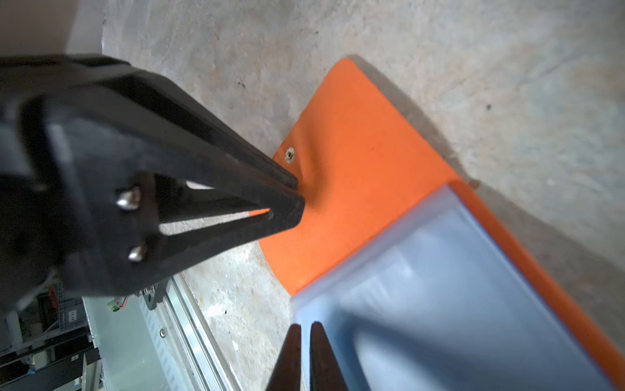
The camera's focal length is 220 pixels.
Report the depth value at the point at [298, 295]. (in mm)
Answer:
Seen from the camera, the point at [298, 295] lies at a depth of 127 mm.
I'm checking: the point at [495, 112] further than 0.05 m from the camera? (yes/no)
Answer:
yes
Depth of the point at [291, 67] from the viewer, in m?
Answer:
Looking through the camera, the point at [291, 67] is about 0.125 m away.
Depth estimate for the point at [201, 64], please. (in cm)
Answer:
The estimated depth of the point at [201, 64] from the camera is 18.1 cm.
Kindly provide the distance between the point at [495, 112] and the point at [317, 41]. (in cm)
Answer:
Measured point to point, the point at [495, 112] and the point at [317, 41] are 8.7 cm apart.
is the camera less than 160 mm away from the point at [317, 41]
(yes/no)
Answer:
yes
